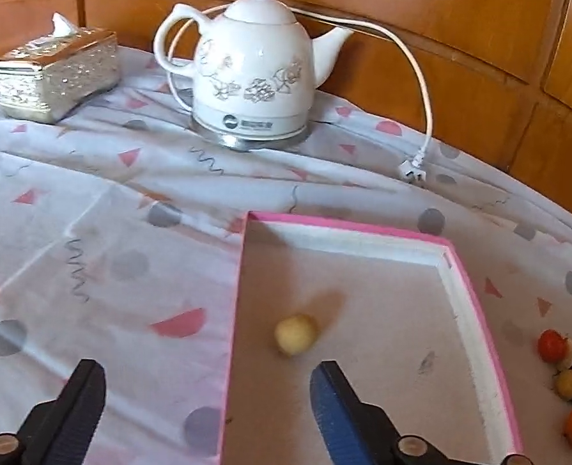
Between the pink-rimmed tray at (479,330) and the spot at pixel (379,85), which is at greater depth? the spot at pixel (379,85)
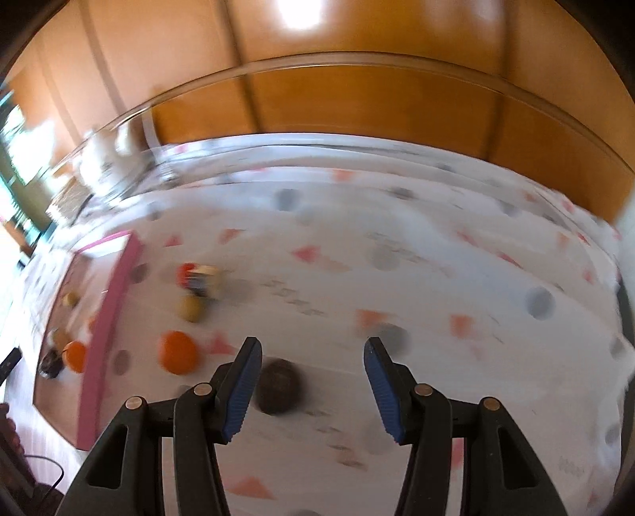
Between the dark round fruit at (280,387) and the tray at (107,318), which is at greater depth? the tray
